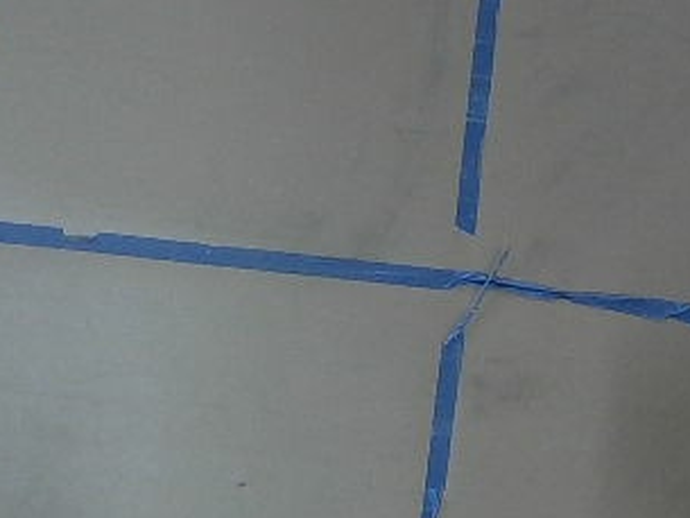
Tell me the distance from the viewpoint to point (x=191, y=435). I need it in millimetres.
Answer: Close to 508 mm.
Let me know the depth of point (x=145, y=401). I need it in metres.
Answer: Its depth is about 0.508 m.
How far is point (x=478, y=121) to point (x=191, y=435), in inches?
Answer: approx 8.0 in
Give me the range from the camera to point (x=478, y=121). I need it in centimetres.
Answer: 49.4 cm from the camera.
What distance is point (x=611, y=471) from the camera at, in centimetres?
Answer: Somewhere near 49.7 cm.
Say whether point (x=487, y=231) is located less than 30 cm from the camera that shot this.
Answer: No
